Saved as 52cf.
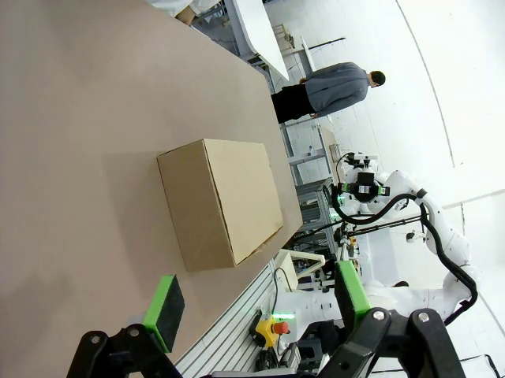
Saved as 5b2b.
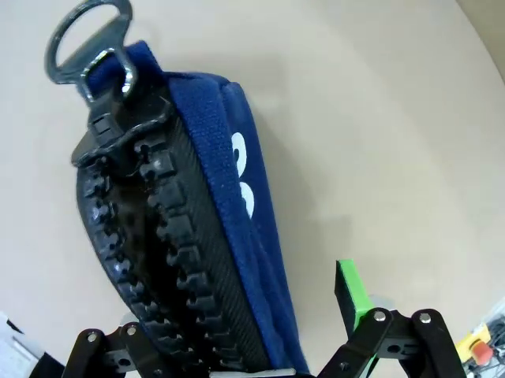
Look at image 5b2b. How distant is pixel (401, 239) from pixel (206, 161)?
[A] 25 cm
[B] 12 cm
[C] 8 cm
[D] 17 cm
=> D
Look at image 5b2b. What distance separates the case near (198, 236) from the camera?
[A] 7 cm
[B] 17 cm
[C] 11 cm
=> A
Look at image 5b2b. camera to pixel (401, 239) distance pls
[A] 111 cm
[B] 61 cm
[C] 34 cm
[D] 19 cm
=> D
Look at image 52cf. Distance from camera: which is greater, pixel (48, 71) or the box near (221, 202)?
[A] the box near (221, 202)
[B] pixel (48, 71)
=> A
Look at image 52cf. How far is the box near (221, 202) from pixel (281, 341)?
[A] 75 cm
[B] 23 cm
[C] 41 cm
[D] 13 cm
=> A
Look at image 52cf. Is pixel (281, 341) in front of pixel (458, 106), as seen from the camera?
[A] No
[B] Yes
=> B
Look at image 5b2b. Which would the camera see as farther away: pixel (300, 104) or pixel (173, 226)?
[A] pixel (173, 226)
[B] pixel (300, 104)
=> B
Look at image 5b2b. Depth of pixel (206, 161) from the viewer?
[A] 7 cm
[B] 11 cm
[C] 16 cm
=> A
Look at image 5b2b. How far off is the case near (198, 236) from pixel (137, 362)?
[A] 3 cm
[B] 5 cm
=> B
